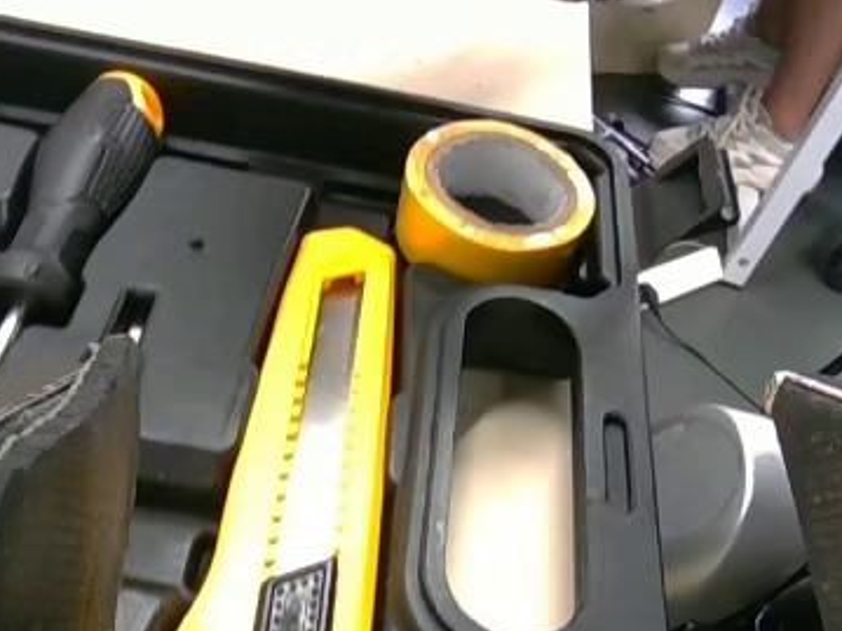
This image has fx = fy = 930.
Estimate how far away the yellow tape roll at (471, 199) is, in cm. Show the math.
True size ≈ 4.7 cm
Opposite edges: (401, 188), (593, 220)
Size in pixels = sqrt((593 - 401)^2 + (220 - 188)^2) = 195 px
Distance from the camera = focal length * true size / size in pixels = 930 * 4.7 / 195 = 22.4 cm
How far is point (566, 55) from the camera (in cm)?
32.6
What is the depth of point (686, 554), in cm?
36.0
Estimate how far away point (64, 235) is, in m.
0.21
